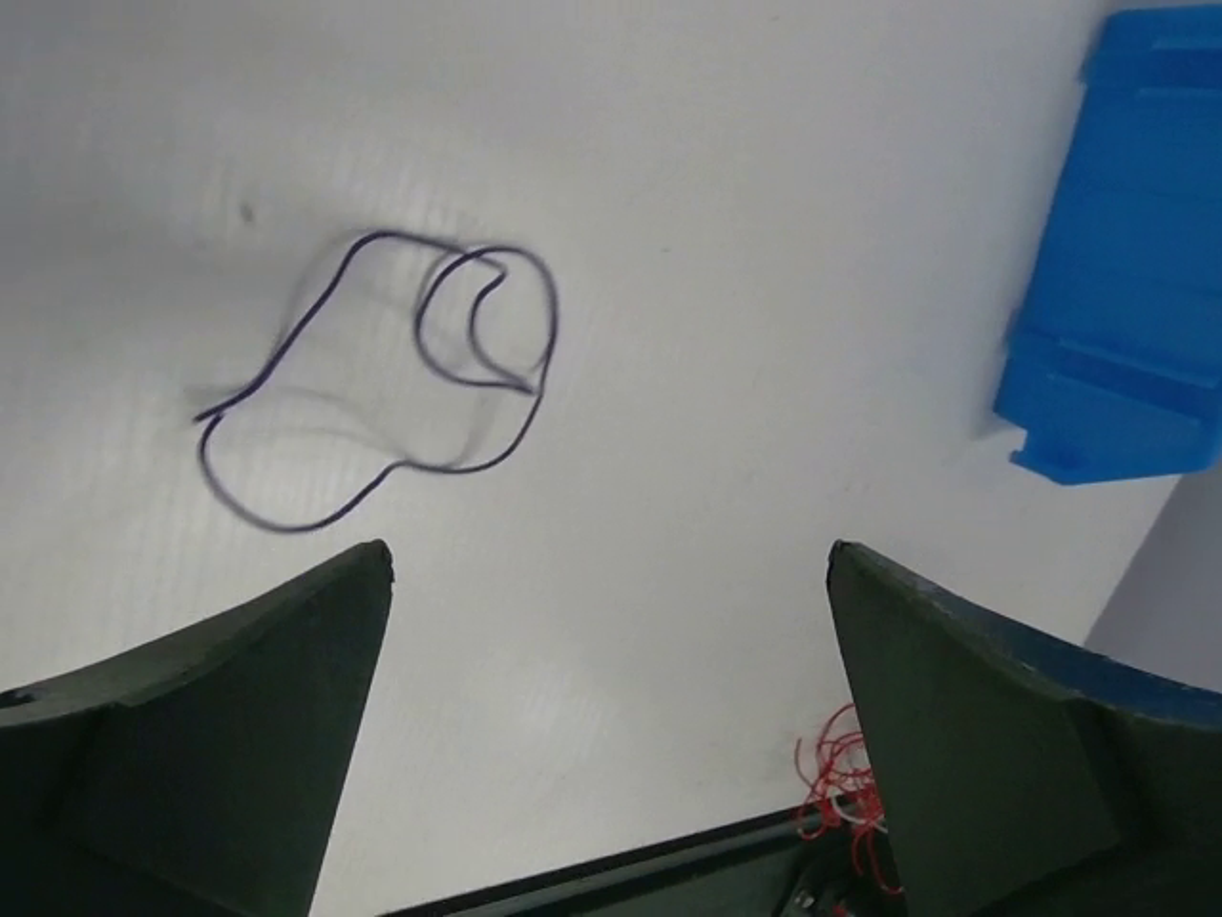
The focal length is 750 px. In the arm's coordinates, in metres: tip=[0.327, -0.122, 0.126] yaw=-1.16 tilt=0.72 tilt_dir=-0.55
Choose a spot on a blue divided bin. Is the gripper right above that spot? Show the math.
Blue divided bin: pixel (1114, 371)
Where the gripper would land: (400, 386)
Offset right in the picture ≈ 0.337 m
Offset up in the picture ≈ -0.048 m
Picture right, in the arm's axes = (cos(yaw), sin(yaw)) = (cos(-1.16), sin(-1.16)) = (0.399, -0.917)
Picture up, in the arm's axes = (-sin(yaw), cos(yaw)) = (0.917, 0.399)
Move = offset right × picture right + offset up × picture up = 0.337 × (0.399, -0.917) + (-0.048) × (0.917, 0.399) = (0.090, -0.328) m
New position = tip + move = (0.327, -0.122) + (0.090, -0.328) = (0.417, -0.450) m
Length of the move = √(0.090² + (-0.328)²) = 0.340 m
Lined up (within 0.02 m)? 0.340 ≥ 0.02, so no
